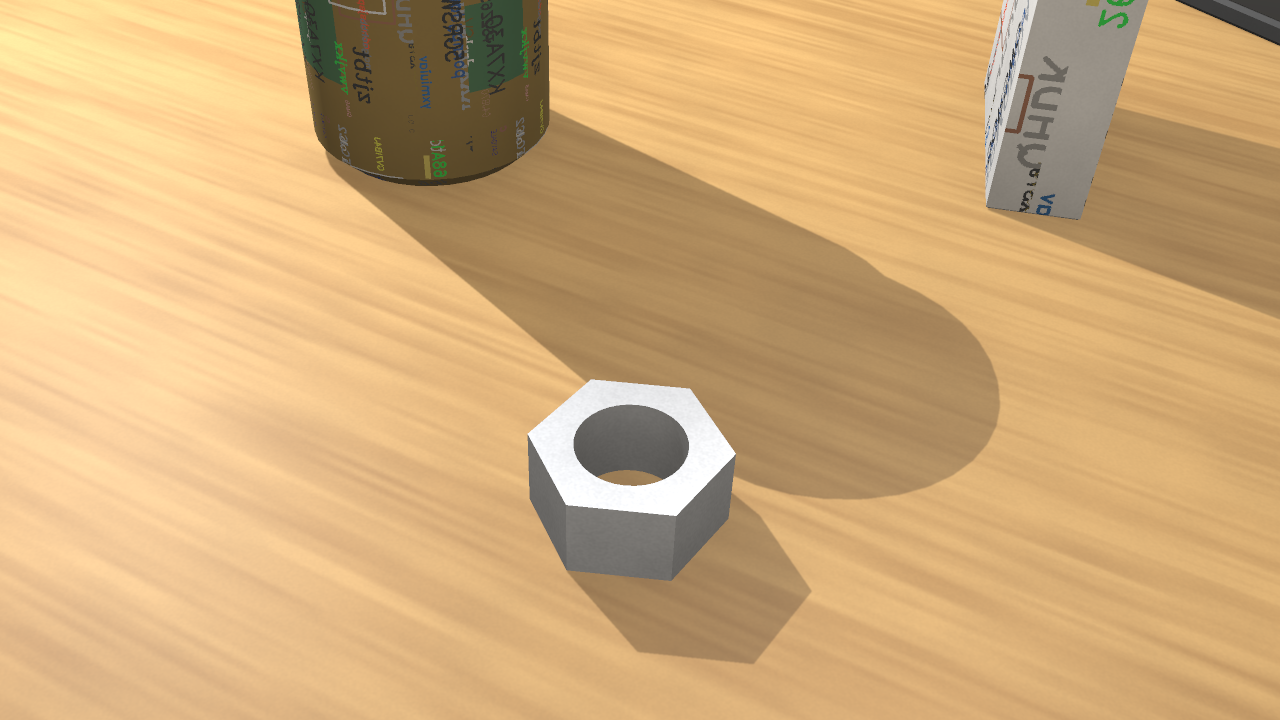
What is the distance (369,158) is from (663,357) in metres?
0.112

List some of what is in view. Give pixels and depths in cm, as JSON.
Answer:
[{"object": "nut", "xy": [622, 514], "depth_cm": 25.6}]

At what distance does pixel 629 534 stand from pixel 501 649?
3.4cm

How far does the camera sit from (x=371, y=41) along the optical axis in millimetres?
344

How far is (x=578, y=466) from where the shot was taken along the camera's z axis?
264 mm

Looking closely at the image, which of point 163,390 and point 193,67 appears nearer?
point 163,390

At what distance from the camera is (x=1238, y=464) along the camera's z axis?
0.987 ft

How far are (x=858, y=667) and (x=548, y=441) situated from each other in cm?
7.8

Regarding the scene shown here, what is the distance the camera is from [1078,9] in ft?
1.104

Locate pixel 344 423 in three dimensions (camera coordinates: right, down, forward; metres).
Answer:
(-0.070, 0.015, 0.301)

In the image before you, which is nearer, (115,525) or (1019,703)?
(1019,703)

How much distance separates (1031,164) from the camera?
1.207 ft

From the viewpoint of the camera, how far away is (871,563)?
10.78 inches

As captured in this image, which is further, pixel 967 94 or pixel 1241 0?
pixel 1241 0

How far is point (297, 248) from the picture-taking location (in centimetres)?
35.3

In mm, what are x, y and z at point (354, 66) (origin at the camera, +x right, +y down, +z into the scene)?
(-79, -81, 351)

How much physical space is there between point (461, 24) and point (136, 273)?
11.0 centimetres

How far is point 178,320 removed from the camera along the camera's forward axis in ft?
1.076
